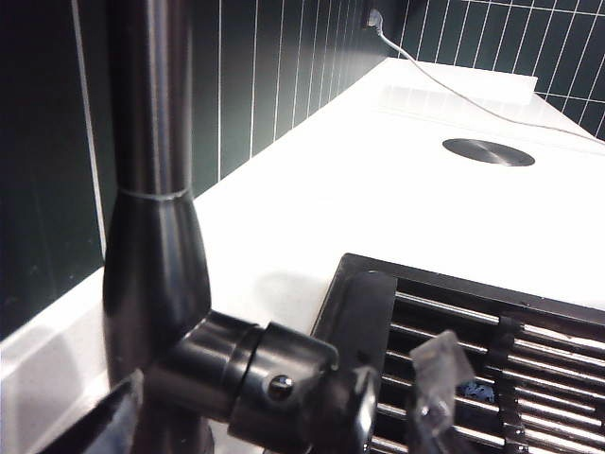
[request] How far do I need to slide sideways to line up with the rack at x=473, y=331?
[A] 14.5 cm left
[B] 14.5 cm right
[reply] [B] 14.5 cm right
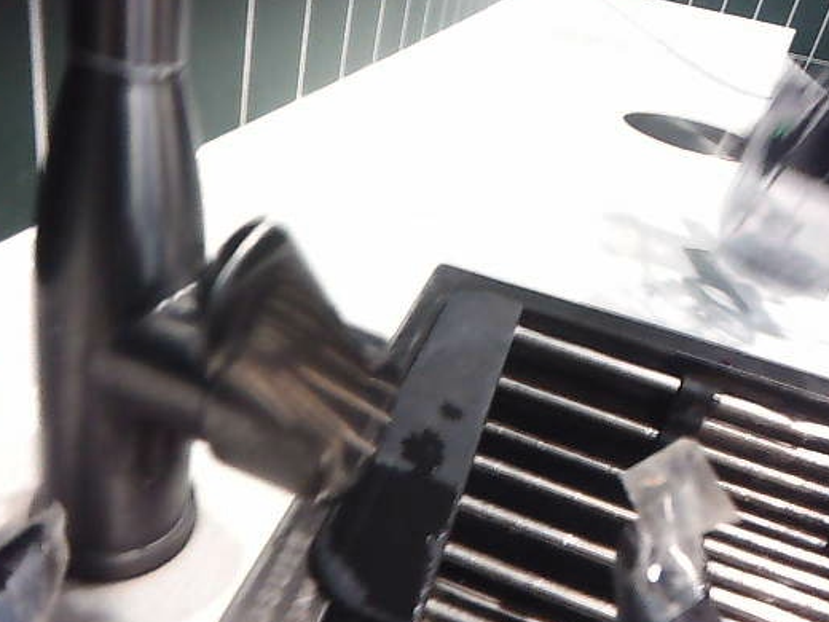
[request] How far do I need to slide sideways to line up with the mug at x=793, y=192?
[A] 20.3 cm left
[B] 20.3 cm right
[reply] [B] 20.3 cm right
